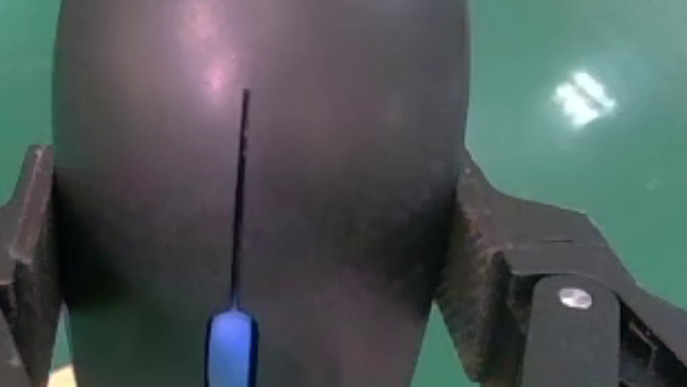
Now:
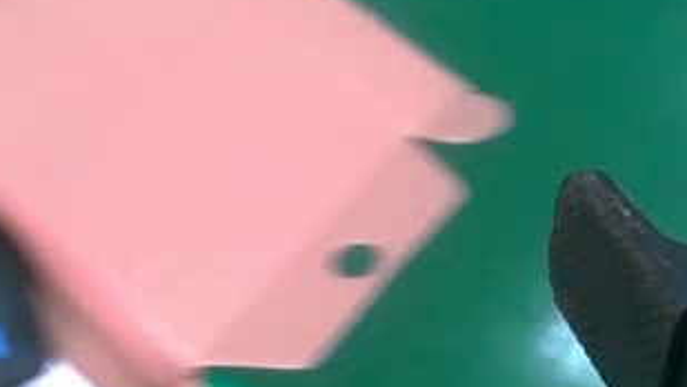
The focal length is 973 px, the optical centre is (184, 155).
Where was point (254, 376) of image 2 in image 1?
out of view
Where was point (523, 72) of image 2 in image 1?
out of view
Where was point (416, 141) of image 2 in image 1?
out of view
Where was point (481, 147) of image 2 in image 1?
out of view
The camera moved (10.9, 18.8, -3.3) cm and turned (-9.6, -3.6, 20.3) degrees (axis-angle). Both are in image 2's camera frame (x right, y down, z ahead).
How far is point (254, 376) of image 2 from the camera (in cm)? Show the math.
In image 1: out of view, so can't triangulate
Depth by eye ≈ 48.5 cm
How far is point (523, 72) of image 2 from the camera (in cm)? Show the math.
In image 1: out of view, so can't triangulate
Depth by eye ≈ 56.1 cm
